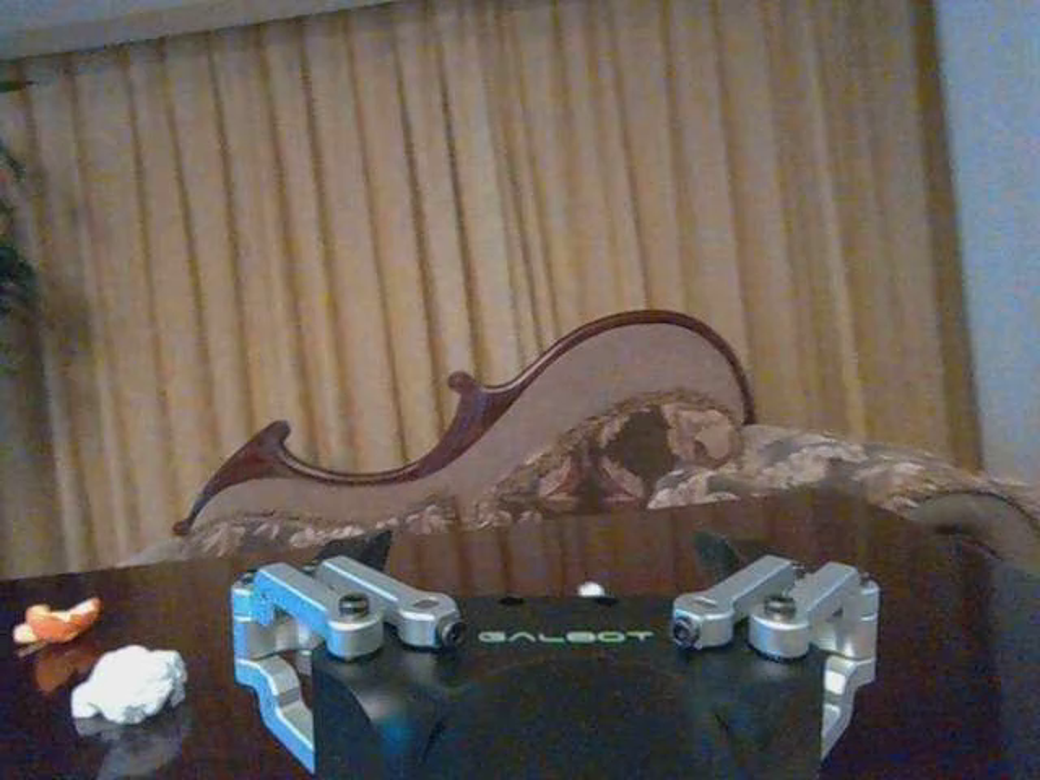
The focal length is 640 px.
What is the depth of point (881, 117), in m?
2.249
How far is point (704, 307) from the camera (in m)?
2.294
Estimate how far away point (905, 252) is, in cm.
226.7
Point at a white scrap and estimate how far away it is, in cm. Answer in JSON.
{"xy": [130, 684], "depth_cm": 33.6}
